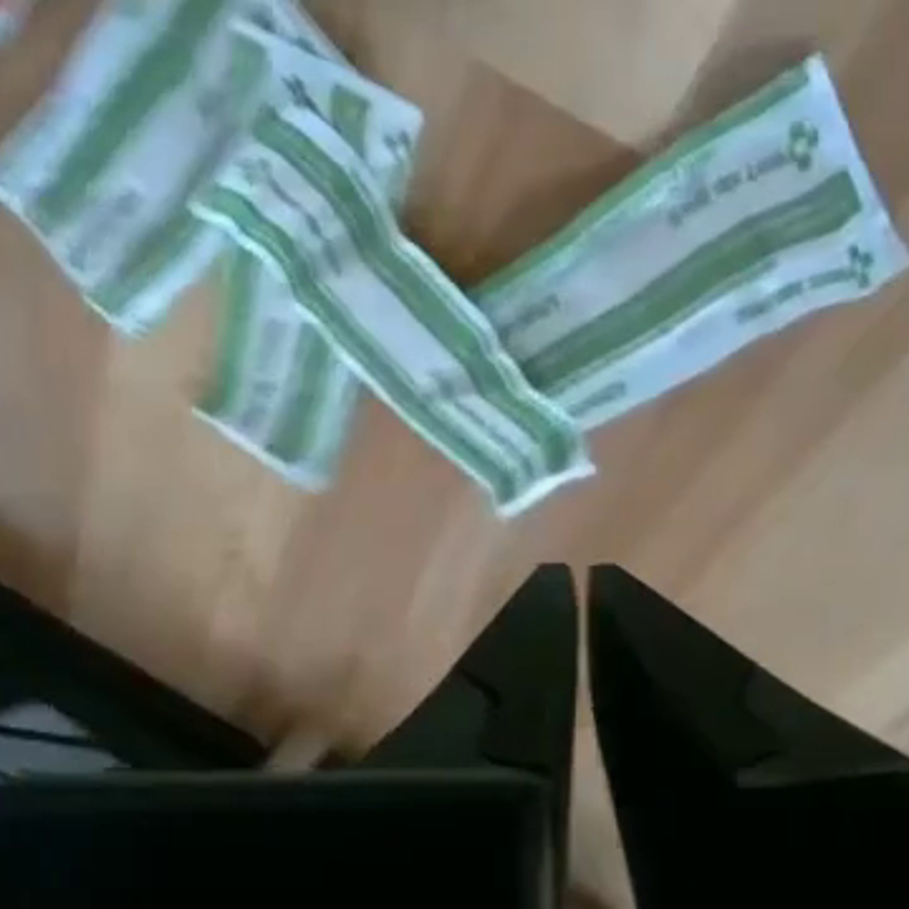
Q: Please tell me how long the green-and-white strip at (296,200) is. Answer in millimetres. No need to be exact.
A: 85 millimeters
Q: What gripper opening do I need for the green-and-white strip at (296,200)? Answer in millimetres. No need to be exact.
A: 25 millimeters
